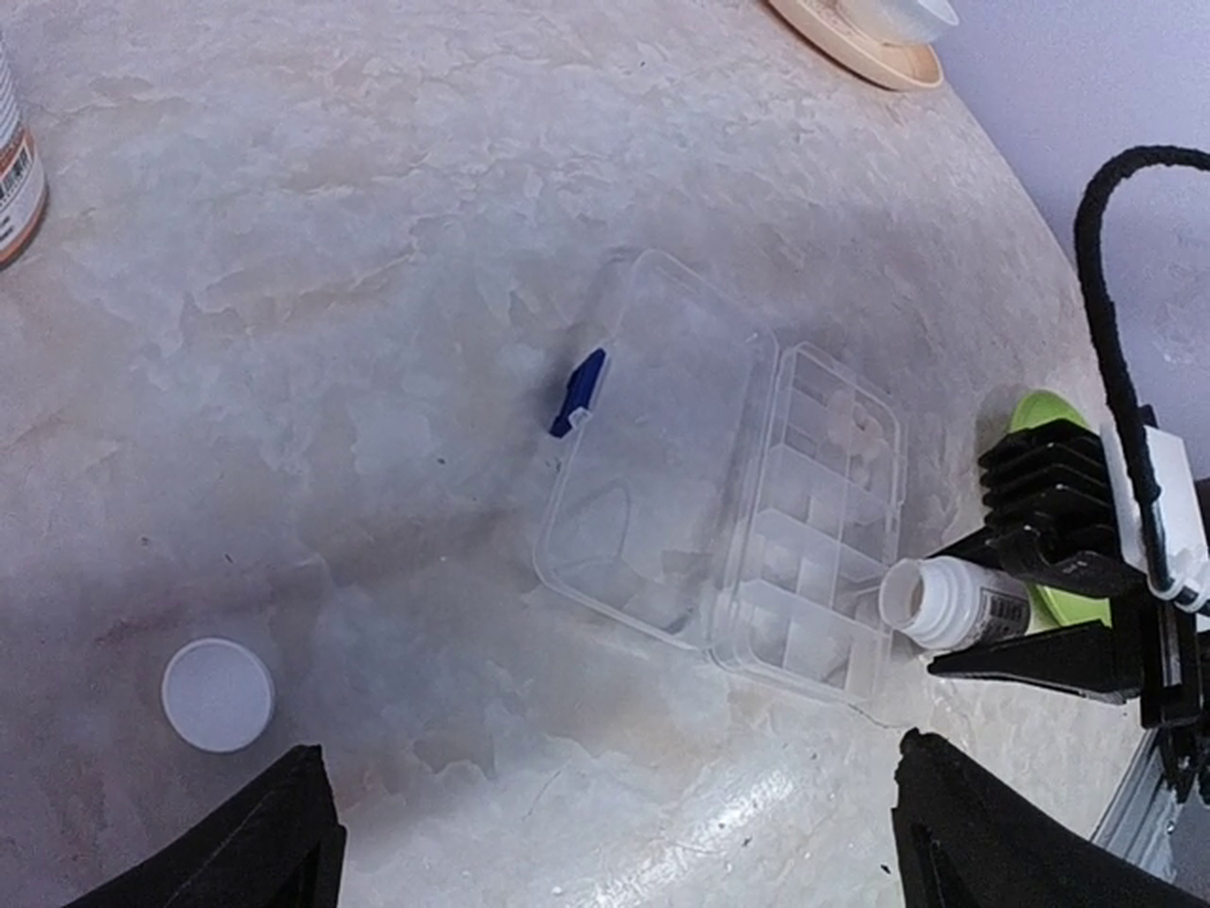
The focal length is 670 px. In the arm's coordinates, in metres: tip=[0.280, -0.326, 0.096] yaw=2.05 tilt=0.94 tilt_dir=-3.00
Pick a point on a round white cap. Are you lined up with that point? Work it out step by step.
Round white cap: pixel (216, 691)
Where the gripper would land if lowered vertically: (480, 759)
Offset right in the image ~ -0.070 m
Offset up in the image ~ 0.012 m
Image right, in the arm's axes = (cos(yaw), sin(yaw)) = (cos(2.05), sin(2.05)) = (-0.461, 0.887)
Image up, in the arm's axes = (-sin(yaw), cos(yaw)) = (-0.887, -0.461)
Move = offset right * image right + offset up * image up = -0.070 * (-0.461, 0.887) + 0.012 * (-0.887, -0.461) = (0.022, -0.068) m
Goal = tip + move = (0.280, -0.326) + (0.022, -0.068) = (0.302, -0.394) m
Length of the move = sqrt(0.022**2 + (-0.068)**2) = 0.071 m
Lined up (within 0.02 m)? 0.071 >= 0.02, so no
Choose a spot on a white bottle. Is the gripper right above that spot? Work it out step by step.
White bottle: pixel (951, 604)
Where the gripper would land if lowered vertically: (480, 759)
Offset right in the image ~ 0.141 m
Offset up in the image ~ 0.039 m
Image right, in the arm's axes = (cos(yaw), sin(yaw)) = (cos(2.05), sin(2.05)) = (-0.461, 0.887)
Image up, in the arm's axes = (-sin(yaw), cos(yaw)) = (-0.887, -0.461)
Move = offset right * image right + offset up * image up = 0.141 * (-0.461, 0.887) + 0.039 * (-0.887, -0.461) = (-0.100, 0.107) m
Goal = tip + move = (0.280, -0.326) + (-0.100, 0.107) = (0.180, -0.219) m
Length of the move = sqrt((-0.100)**2 + 0.107**2) = 0.146 m
Lined up (within 0.02 m)? 0.146 >= 0.02, so no
